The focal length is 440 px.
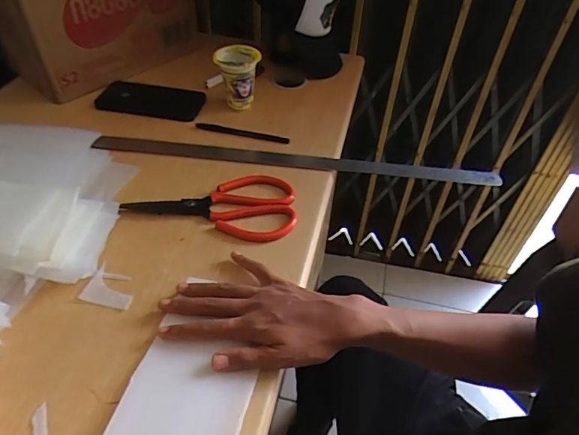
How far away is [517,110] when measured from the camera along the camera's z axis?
105.1 centimetres

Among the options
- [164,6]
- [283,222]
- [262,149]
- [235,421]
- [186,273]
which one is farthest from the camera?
[164,6]

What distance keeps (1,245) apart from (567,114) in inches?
44.94

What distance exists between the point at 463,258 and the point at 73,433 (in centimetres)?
135.8

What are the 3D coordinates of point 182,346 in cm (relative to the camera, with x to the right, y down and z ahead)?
(-9.9, 11.9, 40.3)

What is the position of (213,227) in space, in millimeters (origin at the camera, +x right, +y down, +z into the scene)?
(-91, 12, 524)

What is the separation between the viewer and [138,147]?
0.622 metres

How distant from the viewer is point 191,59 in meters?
0.775

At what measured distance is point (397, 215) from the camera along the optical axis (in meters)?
1.396

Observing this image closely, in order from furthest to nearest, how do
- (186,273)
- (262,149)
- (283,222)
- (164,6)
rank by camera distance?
1. (164,6)
2. (262,149)
3. (283,222)
4. (186,273)

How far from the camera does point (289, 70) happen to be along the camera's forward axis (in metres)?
0.828

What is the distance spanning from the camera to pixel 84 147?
0.591 metres

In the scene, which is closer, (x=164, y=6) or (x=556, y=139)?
(x=164, y=6)

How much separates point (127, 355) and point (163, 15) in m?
0.574

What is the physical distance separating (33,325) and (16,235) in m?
0.088

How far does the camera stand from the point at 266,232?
20.52 inches

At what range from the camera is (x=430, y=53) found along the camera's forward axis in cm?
113.4

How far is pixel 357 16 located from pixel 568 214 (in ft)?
2.122

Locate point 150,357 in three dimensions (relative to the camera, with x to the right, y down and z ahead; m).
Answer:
(-0.126, 0.127, 0.396)

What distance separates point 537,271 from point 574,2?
0.548 meters

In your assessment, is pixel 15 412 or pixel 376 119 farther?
pixel 376 119

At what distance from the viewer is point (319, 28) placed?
2.430 feet

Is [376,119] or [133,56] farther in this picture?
[376,119]
